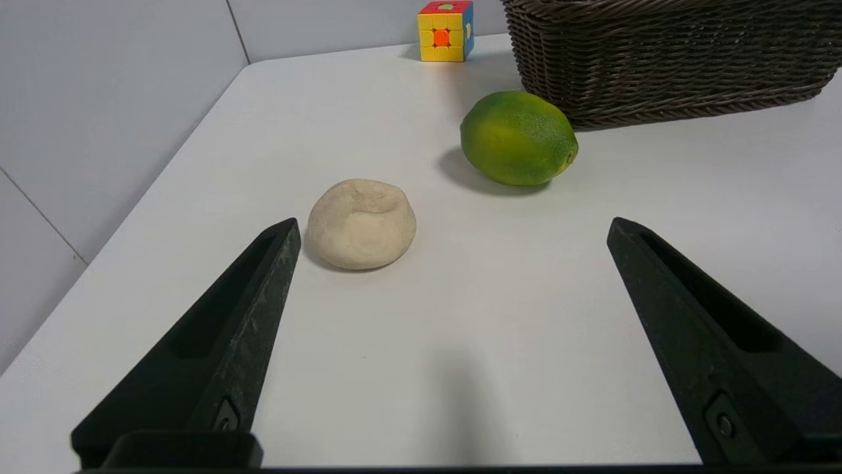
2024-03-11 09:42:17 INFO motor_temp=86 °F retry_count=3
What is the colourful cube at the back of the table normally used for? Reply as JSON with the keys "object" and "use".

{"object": "puzzle cube", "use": "twisting its sides to solve a colour-matching puzzle"}

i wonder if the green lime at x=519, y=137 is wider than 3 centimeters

Yep.

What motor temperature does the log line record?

86 °F

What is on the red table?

The table is white, not red; it holds a fruit, a beige lump, a cube and a basket.

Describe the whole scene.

A white table holds a green citrus fruit, a beige rounded lump, a small colourful puzzle cube and a dark woven basket. Two black gripper fingers reach in from the bottom left and right. Plain pale panels are visible behind and to the left of the table.

